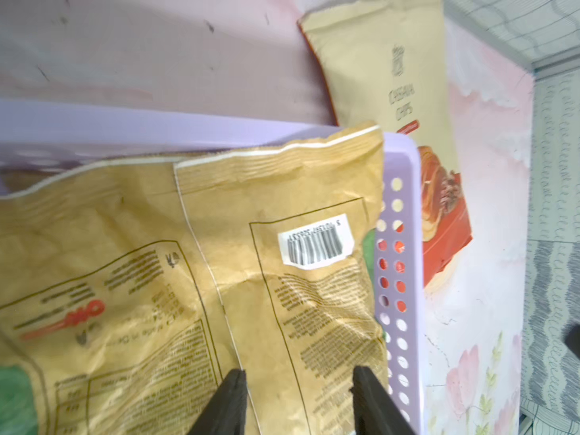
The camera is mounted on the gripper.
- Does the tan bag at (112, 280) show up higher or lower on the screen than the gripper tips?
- Higher.
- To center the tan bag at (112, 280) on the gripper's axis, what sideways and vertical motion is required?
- Left: 7.5 cm and up: 2.4 cm.
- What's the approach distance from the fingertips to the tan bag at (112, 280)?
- 2.5 cm.
